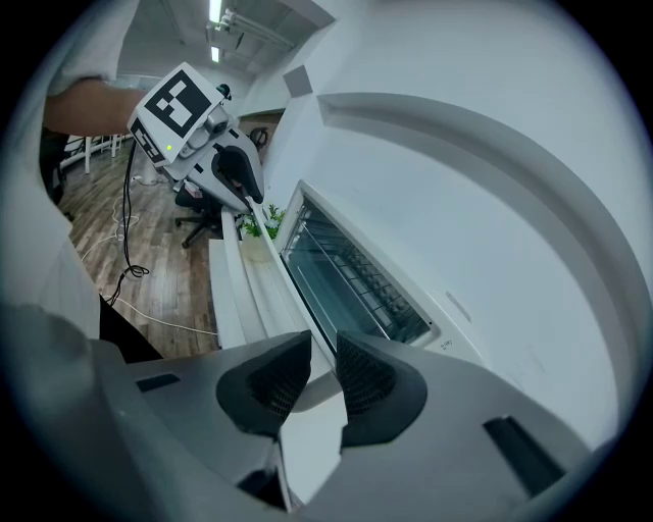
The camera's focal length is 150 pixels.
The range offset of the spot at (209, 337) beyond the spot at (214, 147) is 24.7 in.
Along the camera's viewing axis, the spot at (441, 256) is 19.1 in out.
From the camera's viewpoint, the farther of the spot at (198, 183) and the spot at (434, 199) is the spot at (434, 199).
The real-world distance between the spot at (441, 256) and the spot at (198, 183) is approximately 26.5 in.
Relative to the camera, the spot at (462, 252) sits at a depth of 16.9 in.
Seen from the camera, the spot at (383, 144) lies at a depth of 24.8 in.
